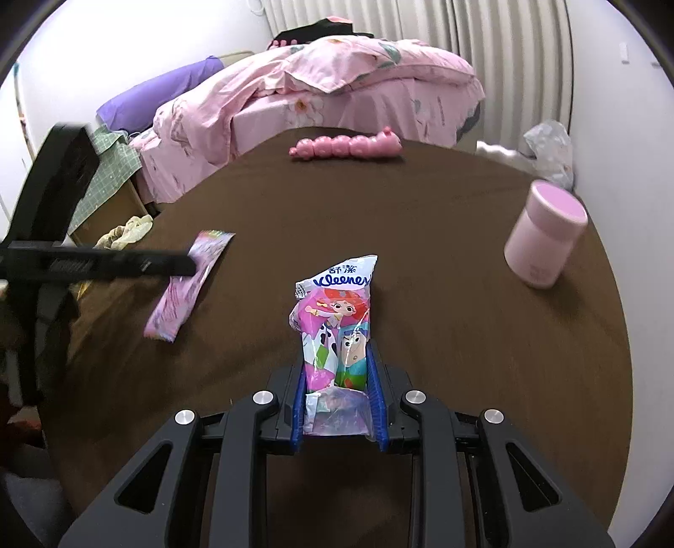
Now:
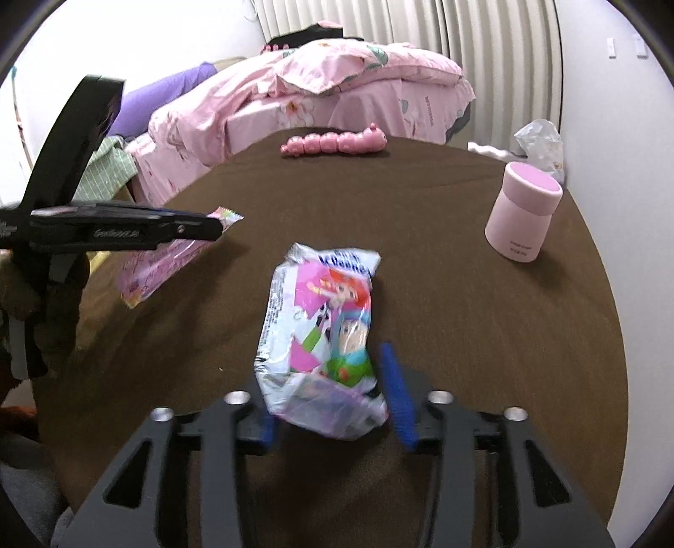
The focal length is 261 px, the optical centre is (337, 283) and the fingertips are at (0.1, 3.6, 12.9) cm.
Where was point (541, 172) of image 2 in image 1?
[565, 194]
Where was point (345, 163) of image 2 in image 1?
[358, 169]
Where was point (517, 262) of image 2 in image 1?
[536, 287]
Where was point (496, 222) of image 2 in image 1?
[516, 245]
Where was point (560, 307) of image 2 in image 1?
[575, 335]
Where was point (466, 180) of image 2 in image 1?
[483, 193]
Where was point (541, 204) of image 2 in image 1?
[564, 230]
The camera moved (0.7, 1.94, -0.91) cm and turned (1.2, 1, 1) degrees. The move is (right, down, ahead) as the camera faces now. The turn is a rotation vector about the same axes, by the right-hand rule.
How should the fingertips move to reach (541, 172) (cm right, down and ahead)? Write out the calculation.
Same point in image 1: (565, 194)
Lens distortion: too large to triangulate
Depth by eye ≈ 14.2 cm
Right of the camera ≈ 15.9 cm
Down from the camera ≈ -8.7 cm
Offset = (right, down, depth) − fingertips = (15.9, -8.7, 14.2) − (0.1, 3.6, 12.9) = (15.8, -12.3, 1.3) cm
Between the fingers? no
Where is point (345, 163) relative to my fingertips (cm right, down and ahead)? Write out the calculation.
Same point in image 1: (358, 169)
Lens distortion: too large to triangulate
Depth by eye ≈ 29.8 cm
Right of the camera ≈ 1.0 cm
Down from the camera ≈ -14.8 cm
Offset = (right, down, depth) − fingertips = (1.0, -14.8, 29.8) − (0.1, 3.6, 12.9) = (0.9, -18.4, 16.9) cm
Between the fingers? no
